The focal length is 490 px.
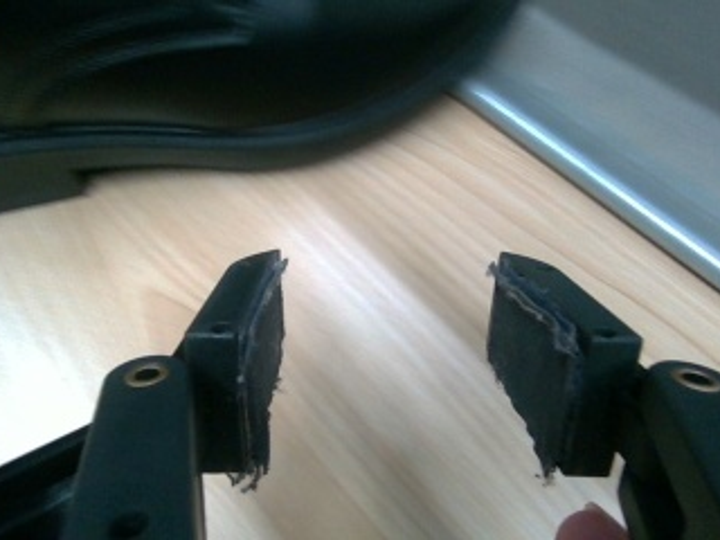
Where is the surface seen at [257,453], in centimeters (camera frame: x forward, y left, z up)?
(8.0, 1.7, -3.1)

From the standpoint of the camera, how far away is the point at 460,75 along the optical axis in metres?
0.21

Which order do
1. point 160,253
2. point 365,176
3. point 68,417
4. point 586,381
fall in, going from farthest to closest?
point 365,176
point 160,253
point 68,417
point 586,381

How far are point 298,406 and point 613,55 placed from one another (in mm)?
222

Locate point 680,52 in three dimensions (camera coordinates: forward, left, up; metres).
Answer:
(0.243, -0.156, 0.106)

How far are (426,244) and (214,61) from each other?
95 mm

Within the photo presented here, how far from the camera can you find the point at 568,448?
0.08m

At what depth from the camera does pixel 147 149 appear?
16.9 cm

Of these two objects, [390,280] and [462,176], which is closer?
[390,280]

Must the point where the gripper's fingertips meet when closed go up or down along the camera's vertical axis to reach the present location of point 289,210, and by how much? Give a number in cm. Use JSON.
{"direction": "up", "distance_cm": 3.1}

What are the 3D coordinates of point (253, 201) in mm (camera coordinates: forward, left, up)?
(185, 41, 26)

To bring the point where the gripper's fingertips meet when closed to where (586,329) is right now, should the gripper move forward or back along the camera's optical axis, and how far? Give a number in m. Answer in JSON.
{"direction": "back", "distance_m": 0.037}

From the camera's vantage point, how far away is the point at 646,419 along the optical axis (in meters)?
0.07

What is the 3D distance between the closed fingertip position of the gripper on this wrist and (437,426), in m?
0.06

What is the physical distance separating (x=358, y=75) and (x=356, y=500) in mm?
145

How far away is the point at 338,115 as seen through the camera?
0.19 metres

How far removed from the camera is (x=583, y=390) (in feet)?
0.25

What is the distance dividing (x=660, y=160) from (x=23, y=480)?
23.3 centimetres

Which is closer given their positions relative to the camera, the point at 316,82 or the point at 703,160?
the point at 316,82

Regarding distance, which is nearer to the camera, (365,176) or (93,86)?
(93,86)

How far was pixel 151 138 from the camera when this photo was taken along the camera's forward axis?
168 mm

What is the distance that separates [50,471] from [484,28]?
22.6 cm

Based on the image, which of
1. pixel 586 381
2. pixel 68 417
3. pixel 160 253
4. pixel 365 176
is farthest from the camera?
pixel 365 176

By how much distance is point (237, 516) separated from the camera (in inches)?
5.19

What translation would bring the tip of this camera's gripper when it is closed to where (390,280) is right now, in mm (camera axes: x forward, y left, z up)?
(60, -7, 5)

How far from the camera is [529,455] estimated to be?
0.15 m

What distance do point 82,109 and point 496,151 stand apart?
0.512ft
